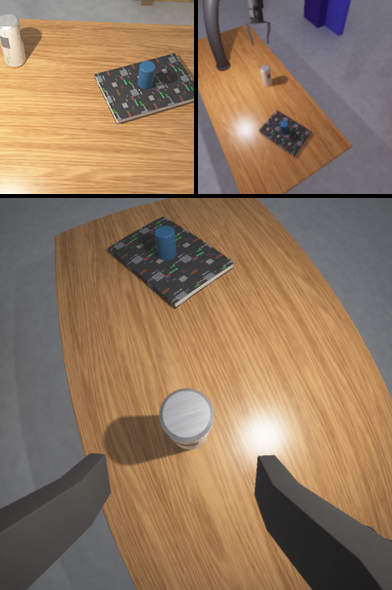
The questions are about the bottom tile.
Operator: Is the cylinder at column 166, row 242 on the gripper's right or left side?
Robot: left
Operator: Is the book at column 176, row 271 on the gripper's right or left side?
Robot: left
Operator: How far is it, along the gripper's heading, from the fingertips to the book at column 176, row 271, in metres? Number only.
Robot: 0.357
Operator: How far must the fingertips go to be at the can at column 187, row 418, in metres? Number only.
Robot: 0.127
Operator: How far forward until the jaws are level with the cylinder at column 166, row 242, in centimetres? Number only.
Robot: 32.7
